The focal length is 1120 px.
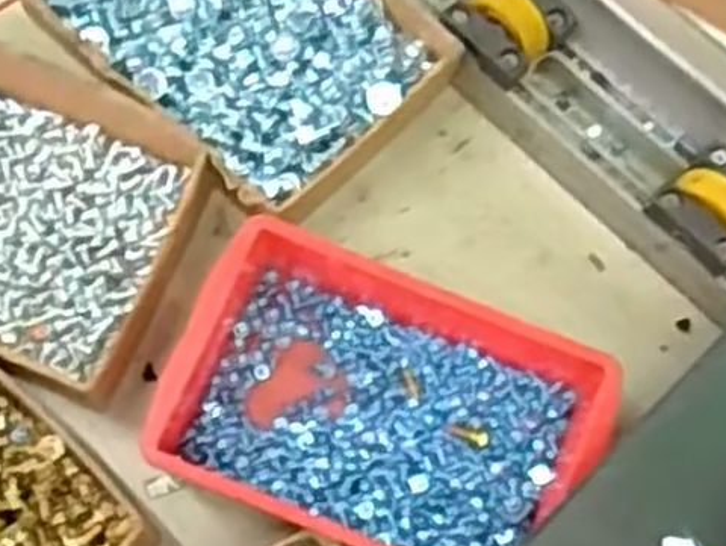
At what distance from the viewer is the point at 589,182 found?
60.8 cm

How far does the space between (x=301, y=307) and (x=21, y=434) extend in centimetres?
15.6

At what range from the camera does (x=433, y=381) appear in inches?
22.59

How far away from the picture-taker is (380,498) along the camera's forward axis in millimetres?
547

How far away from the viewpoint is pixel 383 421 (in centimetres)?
56.9

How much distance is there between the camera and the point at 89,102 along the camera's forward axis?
592mm

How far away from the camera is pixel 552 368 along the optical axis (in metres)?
0.573

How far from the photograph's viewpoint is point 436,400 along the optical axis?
0.570m

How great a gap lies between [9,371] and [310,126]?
200 millimetres

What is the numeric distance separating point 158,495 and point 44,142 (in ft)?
0.662

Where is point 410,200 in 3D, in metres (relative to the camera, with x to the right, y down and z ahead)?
(0.026, -0.040, 0.628)

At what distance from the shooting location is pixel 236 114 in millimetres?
593

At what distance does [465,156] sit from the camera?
0.636 meters

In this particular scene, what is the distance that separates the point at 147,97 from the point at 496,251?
0.679ft

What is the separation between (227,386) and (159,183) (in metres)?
0.117

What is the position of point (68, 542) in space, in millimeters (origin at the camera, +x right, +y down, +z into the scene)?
(-135, 124, 504)

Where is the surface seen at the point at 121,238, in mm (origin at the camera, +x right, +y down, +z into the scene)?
(-129, -18, 589)

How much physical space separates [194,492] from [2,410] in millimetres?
103
